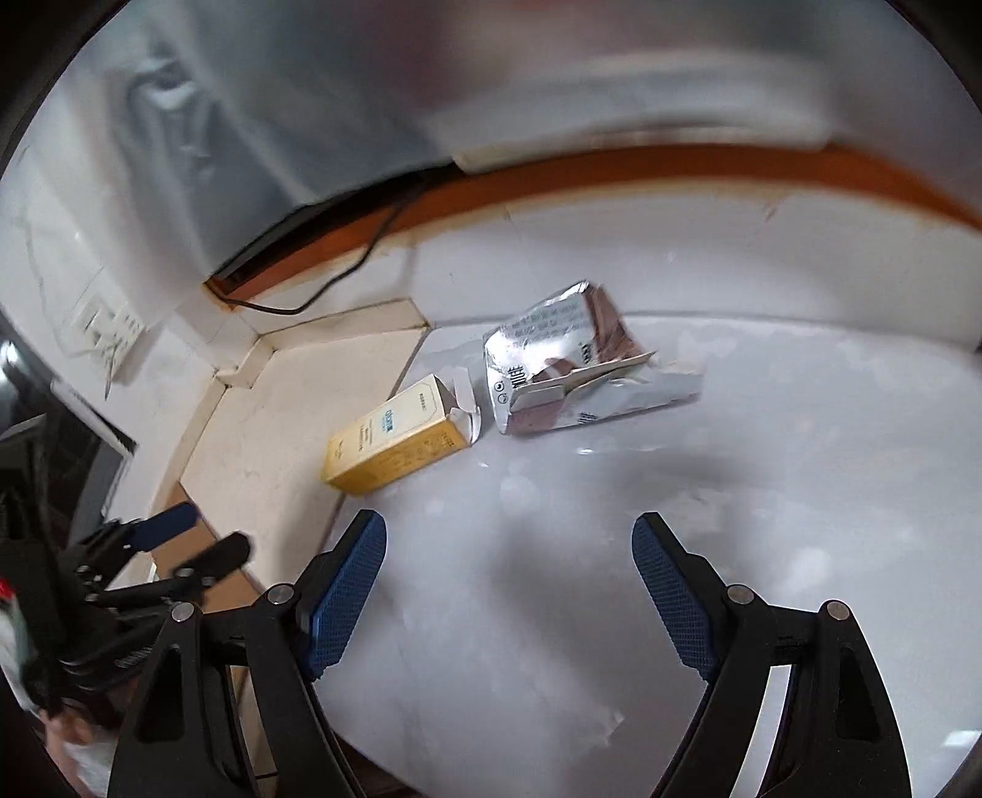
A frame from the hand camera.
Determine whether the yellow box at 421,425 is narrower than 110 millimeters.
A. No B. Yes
B
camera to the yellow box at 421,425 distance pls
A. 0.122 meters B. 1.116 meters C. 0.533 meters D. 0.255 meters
D
